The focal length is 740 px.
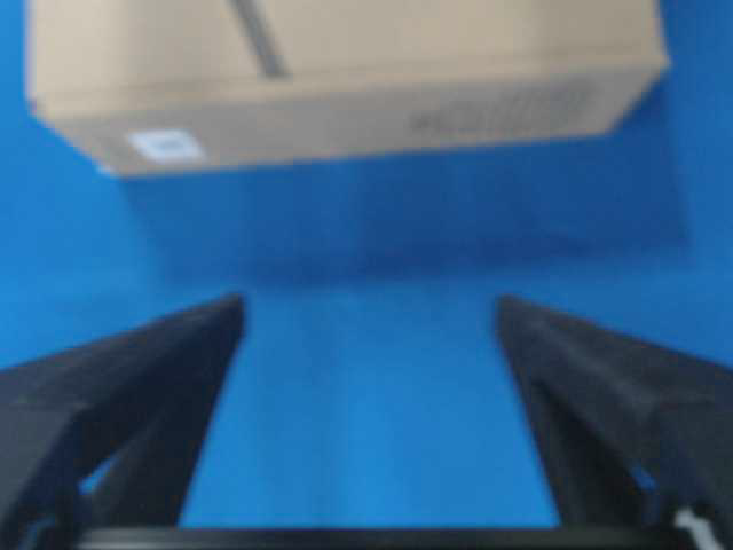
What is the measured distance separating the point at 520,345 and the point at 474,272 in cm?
16.1

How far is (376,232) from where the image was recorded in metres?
0.302

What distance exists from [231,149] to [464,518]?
0.168m

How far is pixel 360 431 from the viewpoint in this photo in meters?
0.292

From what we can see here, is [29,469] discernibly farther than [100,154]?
No

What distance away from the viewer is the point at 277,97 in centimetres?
24.2

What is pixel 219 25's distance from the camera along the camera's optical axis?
24.0cm

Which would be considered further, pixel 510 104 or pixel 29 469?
pixel 510 104

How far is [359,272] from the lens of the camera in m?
0.300

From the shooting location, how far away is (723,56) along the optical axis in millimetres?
312

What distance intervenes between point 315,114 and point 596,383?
0.178 meters

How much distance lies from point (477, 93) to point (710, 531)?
0.651ft

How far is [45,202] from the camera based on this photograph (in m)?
0.304

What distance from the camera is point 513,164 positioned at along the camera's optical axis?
0.306 m

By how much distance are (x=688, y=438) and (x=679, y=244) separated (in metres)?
0.243

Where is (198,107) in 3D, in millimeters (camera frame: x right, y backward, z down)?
(-53, -244, -59)

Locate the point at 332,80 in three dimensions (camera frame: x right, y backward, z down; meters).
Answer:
(-0.009, -0.241, -0.066)

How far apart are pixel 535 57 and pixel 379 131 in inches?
2.58

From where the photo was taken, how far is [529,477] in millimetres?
289

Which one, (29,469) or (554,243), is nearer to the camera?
(29,469)

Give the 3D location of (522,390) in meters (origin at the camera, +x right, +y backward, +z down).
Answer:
(0.030, -0.141, 0.020)
